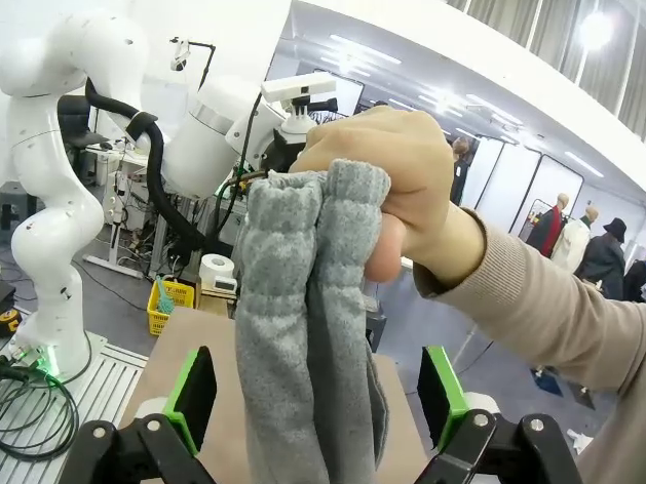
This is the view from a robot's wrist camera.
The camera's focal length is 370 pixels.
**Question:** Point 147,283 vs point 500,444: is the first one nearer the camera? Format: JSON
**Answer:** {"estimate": false}

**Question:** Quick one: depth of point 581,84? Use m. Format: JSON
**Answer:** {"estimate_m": 3.73}

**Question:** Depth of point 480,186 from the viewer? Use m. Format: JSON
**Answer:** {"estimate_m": 5.66}

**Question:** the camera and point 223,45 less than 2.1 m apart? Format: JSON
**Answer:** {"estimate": false}

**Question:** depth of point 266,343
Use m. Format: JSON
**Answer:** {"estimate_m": 0.11}

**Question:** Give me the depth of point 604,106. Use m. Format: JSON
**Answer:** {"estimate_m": 3.67}

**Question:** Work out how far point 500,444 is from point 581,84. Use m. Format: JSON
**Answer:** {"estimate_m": 5.37}

